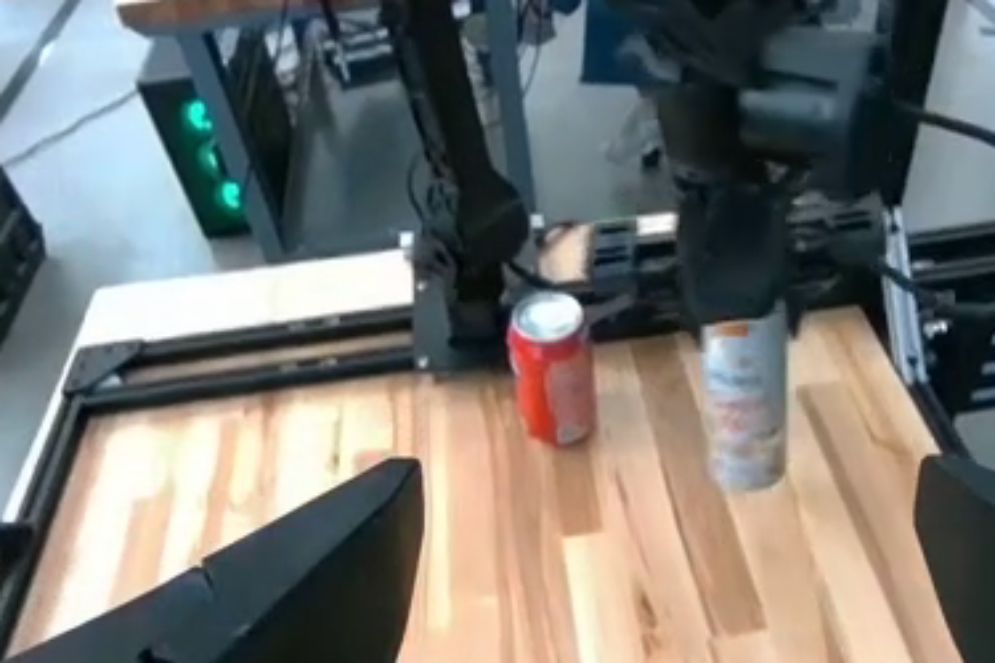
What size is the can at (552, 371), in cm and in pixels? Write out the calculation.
Actual span ~ 13.0 cm
Endpoints: (540, 292), (564, 444)
Span in the image = sqrt((564 - 540)**2 + (444 - 292)**2) = 154 px
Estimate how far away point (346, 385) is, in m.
0.792
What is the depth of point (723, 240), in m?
0.477
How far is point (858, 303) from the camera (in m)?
0.833
